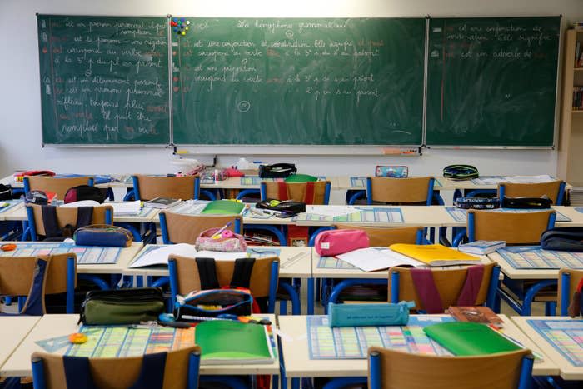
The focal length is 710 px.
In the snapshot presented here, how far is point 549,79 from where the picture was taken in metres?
7.40

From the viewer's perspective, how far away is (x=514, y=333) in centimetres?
256

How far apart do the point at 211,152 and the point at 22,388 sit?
480 cm

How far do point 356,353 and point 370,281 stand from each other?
1105mm

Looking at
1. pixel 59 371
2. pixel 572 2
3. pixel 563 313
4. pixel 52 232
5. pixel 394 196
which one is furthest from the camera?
pixel 572 2

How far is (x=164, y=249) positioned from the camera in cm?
362

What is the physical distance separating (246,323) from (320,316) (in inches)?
11.7

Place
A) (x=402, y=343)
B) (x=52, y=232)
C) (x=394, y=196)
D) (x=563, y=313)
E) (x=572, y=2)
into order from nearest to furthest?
(x=402, y=343)
(x=563, y=313)
(x=52, y=232)
(x=394, y=196)
(x=572, y=2)

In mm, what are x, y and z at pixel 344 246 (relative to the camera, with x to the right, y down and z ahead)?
(267, 261, 3576)

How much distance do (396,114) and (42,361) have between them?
19.3 ft

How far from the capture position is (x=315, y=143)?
7578mm

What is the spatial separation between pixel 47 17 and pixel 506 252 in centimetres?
562

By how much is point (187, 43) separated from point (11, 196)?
2.76 meters

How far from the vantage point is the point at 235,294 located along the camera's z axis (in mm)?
2693

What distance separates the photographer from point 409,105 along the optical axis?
295 inches

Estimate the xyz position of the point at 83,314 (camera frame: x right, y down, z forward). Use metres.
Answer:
(-0.75, 0.44, 2.57)

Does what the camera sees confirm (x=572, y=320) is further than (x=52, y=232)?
No

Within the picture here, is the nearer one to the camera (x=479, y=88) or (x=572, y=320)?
(x=572, y=320)

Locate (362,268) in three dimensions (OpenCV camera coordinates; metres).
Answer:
(0.34, 0.35, 3.34)

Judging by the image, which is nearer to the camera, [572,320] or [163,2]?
[572,320]

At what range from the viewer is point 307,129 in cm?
755

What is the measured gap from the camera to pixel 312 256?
3.56 metres

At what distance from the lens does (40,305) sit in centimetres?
304
